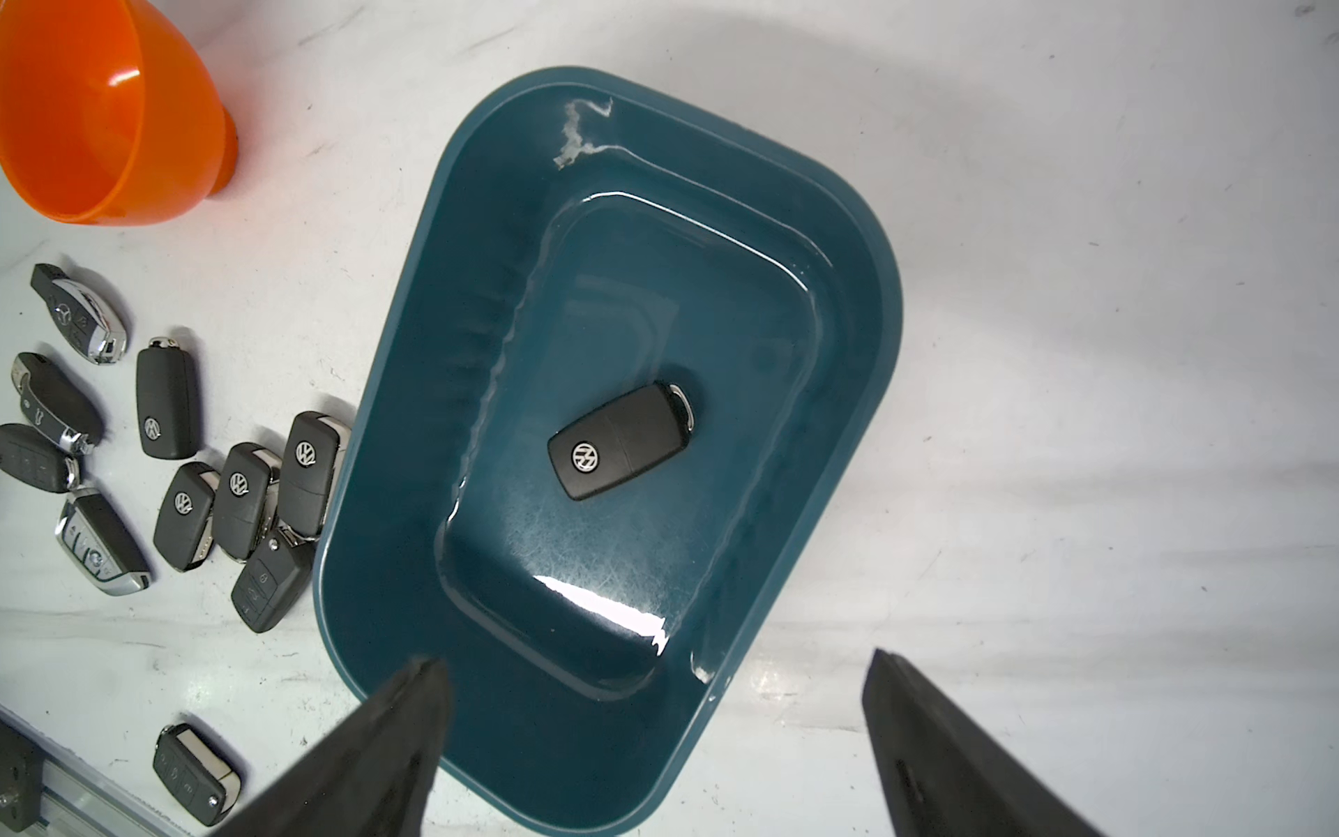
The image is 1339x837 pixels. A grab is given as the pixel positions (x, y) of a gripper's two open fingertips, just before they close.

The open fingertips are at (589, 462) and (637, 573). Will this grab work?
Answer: No

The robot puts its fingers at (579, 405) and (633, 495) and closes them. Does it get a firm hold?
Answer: Yes

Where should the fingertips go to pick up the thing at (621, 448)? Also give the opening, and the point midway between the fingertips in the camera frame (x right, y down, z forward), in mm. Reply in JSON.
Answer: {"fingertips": [[603, 380], [651, 494]], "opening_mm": 56, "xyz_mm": [-11, 8, 223]}

